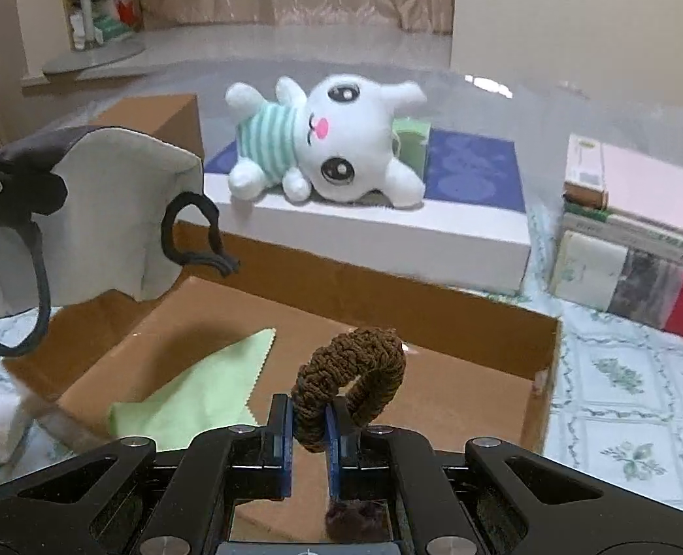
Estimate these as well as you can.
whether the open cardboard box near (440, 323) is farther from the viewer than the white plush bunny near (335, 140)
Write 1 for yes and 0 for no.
0
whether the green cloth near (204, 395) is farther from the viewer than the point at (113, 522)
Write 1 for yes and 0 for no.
1
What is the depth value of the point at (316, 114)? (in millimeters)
430 millimeters.
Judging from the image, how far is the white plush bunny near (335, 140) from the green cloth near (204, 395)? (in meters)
0.243 meters.
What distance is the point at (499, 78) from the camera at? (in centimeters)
109.4 centimeters.
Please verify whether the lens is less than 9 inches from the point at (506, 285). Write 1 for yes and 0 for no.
0
